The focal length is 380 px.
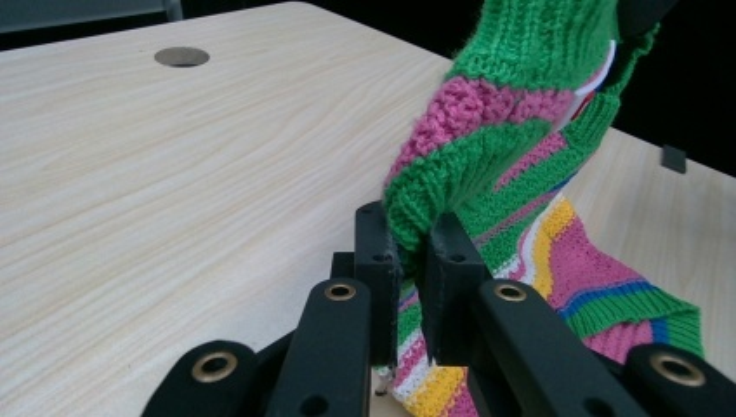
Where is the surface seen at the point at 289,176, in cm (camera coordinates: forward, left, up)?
(26.1, 5.5, 2.2)

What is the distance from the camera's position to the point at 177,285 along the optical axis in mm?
187

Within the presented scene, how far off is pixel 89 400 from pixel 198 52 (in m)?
0.333

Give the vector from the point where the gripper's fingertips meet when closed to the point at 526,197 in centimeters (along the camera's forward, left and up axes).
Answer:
(4.3, -5.6, 1.2)

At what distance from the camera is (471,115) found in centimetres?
9.4

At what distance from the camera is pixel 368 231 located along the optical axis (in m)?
0.093

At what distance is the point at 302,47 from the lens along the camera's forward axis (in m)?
0.426

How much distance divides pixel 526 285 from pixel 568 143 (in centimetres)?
10.4

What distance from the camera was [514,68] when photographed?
95mm

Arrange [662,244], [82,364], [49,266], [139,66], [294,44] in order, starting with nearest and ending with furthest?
[82,364] → [49,266] → [662,244] → [139,66] → [294,44]

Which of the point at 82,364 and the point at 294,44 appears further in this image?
the point at 294,44

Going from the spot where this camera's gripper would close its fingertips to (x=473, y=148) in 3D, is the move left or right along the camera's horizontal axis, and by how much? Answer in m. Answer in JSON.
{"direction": "right", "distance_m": 0.017}

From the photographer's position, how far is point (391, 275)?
3.15 inches

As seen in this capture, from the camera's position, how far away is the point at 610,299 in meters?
0.201

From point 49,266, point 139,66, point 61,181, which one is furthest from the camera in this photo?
point 139,66

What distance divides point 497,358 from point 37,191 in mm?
266

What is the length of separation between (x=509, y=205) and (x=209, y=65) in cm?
32.9

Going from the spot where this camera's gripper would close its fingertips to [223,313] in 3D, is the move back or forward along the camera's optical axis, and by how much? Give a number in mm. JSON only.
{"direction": "forward", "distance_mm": 67}

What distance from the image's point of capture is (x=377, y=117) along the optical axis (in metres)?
0.338

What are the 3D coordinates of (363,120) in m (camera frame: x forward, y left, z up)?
(0.330, 0.004, 0.077)

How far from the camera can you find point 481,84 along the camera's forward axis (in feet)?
0.308

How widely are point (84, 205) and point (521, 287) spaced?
0.240 m

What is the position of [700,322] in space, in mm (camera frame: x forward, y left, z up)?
(222, -197, -67)

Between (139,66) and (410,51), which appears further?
(410,51)

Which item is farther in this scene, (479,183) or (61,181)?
(61,181)

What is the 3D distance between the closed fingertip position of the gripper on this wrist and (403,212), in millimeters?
19

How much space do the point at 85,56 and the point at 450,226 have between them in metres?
0.398
